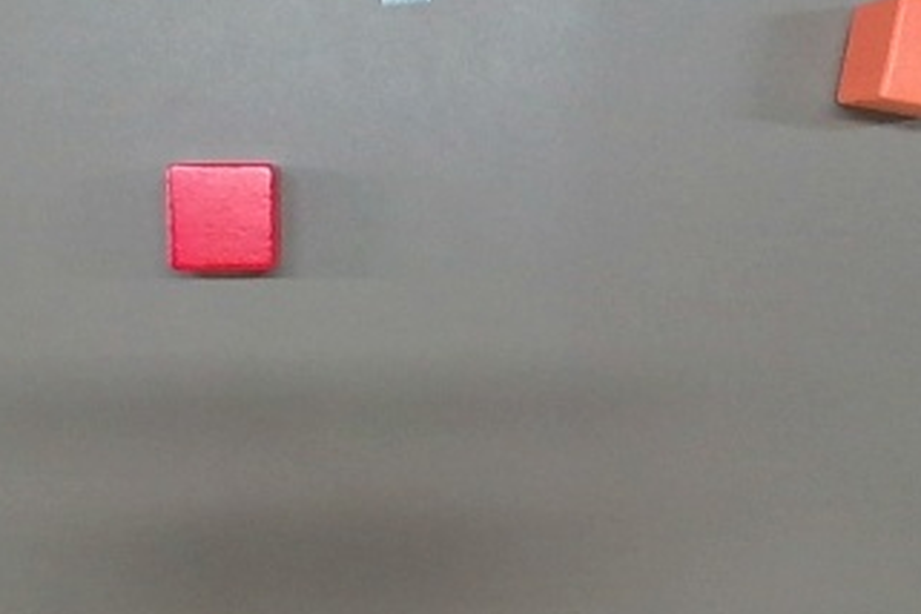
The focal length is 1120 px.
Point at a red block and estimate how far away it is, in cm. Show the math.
Pixel: (219, 205)
Edge pixels: (223, 164), (223, 274)
Apparent size = 274 - 164 = 110 px
True size: about 5.0 cm
Depth = focal length * true size / apparent size = 1120 * 5.0 / 110 = 50.9 cm
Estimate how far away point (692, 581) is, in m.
0.595
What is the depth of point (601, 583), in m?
0.595
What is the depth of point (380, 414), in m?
0.577
